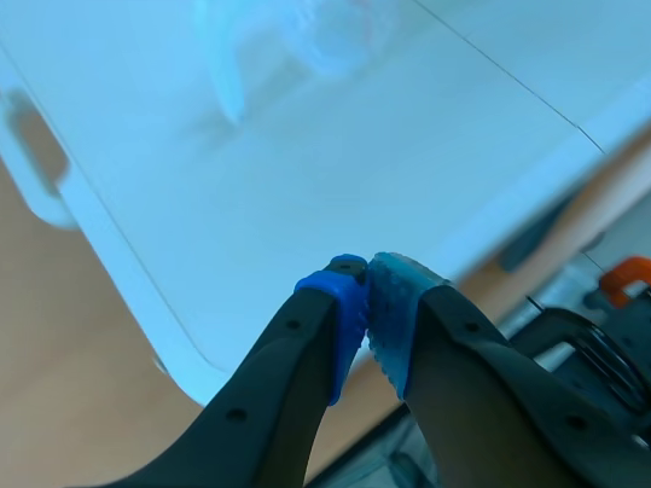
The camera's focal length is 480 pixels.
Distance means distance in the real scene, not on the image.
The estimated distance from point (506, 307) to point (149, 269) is 34.7 centimeters.
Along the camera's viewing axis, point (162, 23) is 35.3 centimeters out.
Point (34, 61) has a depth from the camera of 36.1 centimeters.
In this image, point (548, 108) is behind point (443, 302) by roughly 17.6 centimeters.
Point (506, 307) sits 47.2 centimeters from the camera.
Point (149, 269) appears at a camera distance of 28.1 centimeters.
